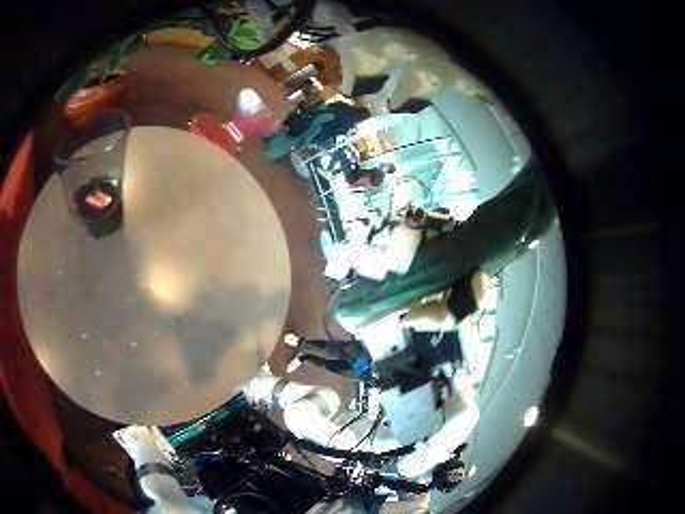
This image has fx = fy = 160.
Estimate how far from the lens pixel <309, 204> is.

Roughly 268.3 centimetres from the viewpoint.

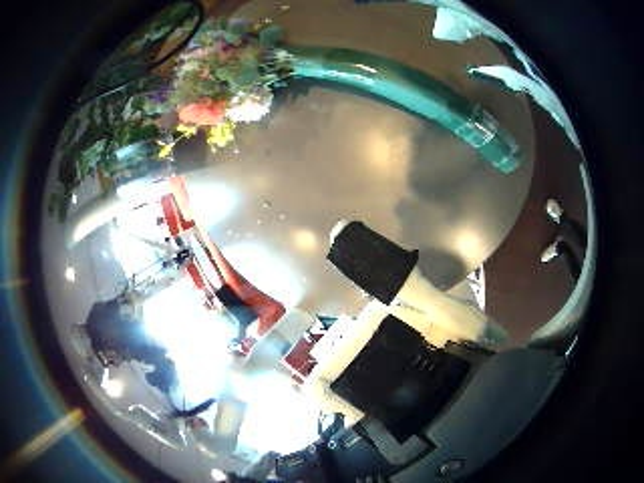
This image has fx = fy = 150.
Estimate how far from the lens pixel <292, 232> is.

Roughly 26.4 centimetres from the viewpoint.

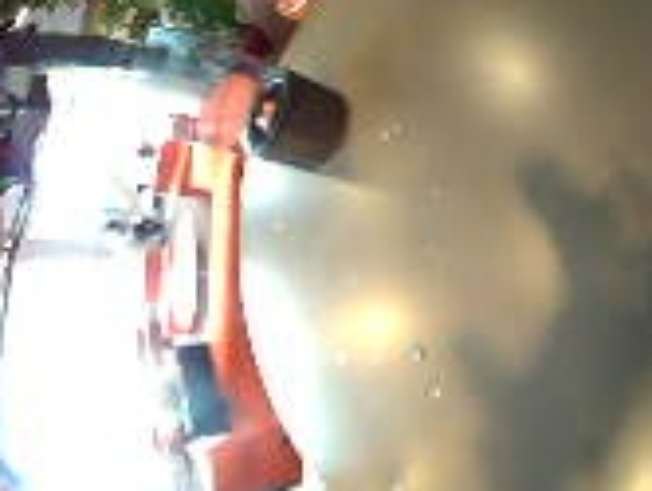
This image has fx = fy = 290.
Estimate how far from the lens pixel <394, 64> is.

Roughly 30.4 centimetres from the viewpoint.

